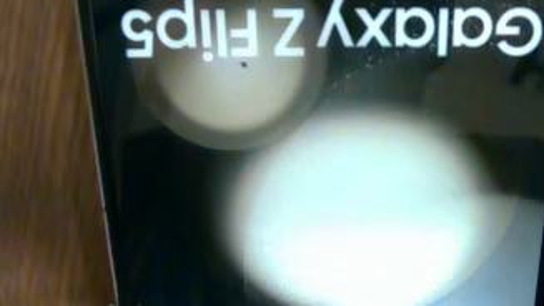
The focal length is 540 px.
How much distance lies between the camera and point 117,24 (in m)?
0.077

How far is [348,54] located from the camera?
0.240 ft

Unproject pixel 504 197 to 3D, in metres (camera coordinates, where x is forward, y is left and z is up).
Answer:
(0.076, -0.035, -0.007)

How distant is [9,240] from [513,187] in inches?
3.55

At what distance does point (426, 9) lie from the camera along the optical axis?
0.231 ft

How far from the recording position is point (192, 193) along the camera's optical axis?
82mm

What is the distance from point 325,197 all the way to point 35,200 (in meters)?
0.056

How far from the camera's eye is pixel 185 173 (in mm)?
81

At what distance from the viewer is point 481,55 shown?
71 millimetres

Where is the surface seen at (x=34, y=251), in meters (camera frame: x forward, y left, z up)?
(0.107, 0.044, -0.018)

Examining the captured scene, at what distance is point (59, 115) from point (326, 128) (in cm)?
4.9

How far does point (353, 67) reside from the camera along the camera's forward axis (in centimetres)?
7.4

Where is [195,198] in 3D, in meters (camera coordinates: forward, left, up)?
(0.082, 0.011, -0.007)

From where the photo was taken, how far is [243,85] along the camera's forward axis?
76 mm

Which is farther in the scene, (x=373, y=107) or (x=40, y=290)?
(x=40, y=290)

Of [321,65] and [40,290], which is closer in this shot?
[321,65]

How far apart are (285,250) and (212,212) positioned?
1.2cm

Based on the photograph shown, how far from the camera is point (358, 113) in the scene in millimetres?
75

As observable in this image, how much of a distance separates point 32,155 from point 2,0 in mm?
26

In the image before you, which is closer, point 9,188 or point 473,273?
point 473,273
